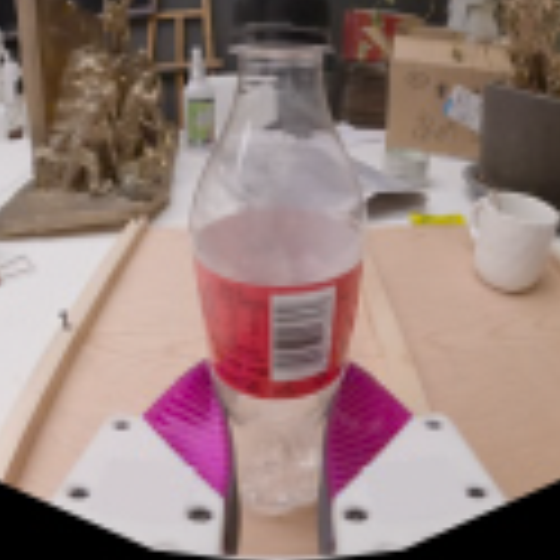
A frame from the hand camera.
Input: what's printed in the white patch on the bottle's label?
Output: A barcode
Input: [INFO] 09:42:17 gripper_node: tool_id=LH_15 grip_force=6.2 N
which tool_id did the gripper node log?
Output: LH_15
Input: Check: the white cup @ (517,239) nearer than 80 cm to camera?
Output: yes
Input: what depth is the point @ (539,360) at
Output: about 29.1 cm
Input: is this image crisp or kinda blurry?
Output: Kinda blurry, low-res
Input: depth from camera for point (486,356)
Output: about 30.6 cm
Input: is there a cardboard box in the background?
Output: Yes, back right
